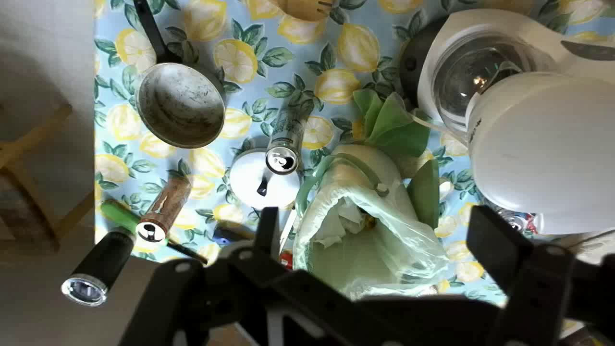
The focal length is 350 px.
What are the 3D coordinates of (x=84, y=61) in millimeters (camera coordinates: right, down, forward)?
(-905, -460, 1416)

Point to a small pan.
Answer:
(181,105)

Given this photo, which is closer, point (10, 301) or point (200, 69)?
point (200, 69)

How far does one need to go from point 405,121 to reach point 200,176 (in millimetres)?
450

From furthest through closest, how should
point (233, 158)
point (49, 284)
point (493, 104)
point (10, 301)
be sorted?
point (49, 284) → point (10, 301) → point (233, 158) → point (493, 104)

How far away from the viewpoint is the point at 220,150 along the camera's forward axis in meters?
0.737

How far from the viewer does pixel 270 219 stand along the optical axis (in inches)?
5.50

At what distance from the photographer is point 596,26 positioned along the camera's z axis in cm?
56.1

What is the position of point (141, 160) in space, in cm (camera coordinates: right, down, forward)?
(-36.5, -3.3, 76.4)

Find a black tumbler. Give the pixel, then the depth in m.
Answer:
(98, 269), 0.782 m

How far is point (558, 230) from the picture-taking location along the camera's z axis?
0.397 meters

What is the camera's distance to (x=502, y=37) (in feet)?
1.673

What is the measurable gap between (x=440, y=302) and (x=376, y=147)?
603mm

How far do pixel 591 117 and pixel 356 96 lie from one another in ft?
1.217

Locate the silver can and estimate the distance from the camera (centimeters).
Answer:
(288, 137), 57.2 centimeters

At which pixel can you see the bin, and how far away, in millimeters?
(396, 192), 584 millimeters

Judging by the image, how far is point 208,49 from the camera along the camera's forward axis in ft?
2.038

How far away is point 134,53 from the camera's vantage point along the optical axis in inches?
24.93

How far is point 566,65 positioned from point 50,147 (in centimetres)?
197.0

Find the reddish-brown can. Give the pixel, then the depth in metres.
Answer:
[166, 206], 0.696 metres

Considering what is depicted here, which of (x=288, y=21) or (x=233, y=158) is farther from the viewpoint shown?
(x=233, y=158)

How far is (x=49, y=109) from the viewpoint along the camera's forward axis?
5.074 ft
